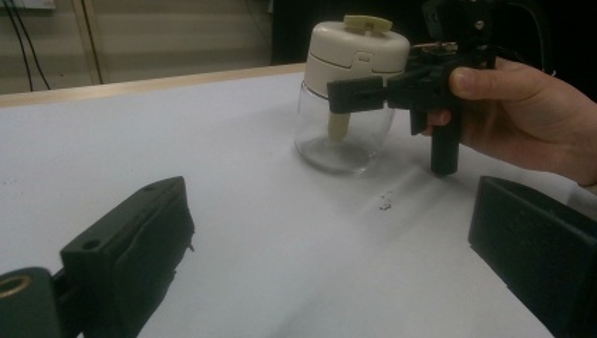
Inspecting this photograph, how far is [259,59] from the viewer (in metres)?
1.803

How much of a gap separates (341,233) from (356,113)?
9.3 centimetres

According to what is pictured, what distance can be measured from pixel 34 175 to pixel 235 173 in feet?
0.481

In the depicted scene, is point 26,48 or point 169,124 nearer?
point 169,124

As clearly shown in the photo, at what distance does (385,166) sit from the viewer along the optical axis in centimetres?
30.1

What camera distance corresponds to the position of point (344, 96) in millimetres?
217

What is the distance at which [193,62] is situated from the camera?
5.116 ft

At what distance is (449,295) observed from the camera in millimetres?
186

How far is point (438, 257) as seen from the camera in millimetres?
211

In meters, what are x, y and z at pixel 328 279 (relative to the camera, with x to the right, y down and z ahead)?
(0.018, 0.066, 0.184)

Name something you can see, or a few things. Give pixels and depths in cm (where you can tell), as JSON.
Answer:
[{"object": "tiny scrap", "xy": [385, 203], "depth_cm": 25.3}, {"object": "small clear glass jar", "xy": [344, 138]}]

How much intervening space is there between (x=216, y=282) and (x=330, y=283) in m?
0.066

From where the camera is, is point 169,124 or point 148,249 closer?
point 148,249

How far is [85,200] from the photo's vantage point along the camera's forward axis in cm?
21.0

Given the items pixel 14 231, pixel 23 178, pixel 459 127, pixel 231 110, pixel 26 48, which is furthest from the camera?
pixel 26 48

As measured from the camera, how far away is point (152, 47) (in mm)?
1394

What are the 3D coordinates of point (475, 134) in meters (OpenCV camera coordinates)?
(0.153, -0.030, 0.264)

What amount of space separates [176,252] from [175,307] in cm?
9.6
